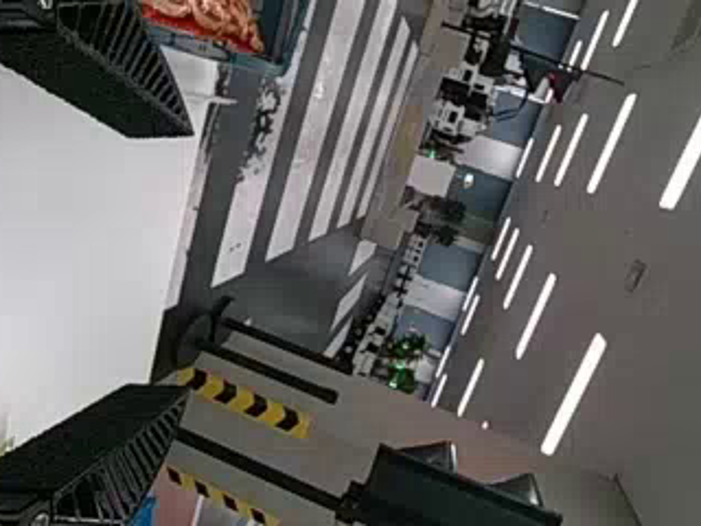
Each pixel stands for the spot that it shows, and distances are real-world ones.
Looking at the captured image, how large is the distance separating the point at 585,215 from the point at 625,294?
2235 millimetres

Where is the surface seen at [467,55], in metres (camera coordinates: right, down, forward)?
(2.090, -3.692, 8.361)

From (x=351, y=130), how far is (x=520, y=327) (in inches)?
168.41

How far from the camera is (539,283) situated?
22.664ft

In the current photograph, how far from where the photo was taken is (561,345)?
4.95 m

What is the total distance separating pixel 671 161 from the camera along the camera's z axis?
12.855 ft

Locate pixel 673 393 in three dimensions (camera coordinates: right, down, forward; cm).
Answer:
(190.5, 77.0, 273.4)

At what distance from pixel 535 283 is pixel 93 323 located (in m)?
7.23

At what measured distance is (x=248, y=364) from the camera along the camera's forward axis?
2561mm

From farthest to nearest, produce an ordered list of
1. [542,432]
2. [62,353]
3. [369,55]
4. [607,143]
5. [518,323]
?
[518,323] → [607,143] → [542,432] → [369,55] → [62,353]

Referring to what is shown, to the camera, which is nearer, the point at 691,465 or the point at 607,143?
the point at 691,465

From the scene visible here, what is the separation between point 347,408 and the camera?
2.87 metres

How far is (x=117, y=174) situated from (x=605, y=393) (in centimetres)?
389.9

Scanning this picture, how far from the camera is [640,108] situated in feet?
17.10

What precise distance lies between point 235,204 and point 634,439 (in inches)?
112.40

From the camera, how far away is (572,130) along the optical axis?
854.8cm

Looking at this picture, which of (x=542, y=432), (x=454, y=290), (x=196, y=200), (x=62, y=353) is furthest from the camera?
(x=454, y=290)

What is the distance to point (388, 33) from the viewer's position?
4.33 meters

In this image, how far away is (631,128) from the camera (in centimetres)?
524.7

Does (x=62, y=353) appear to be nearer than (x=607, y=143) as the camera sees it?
Yes

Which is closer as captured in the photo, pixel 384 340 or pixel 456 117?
pixel 456 117

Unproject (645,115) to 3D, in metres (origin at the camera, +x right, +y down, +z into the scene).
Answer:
(3.162, -1.590, 4.975)

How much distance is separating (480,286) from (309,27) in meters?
11.26
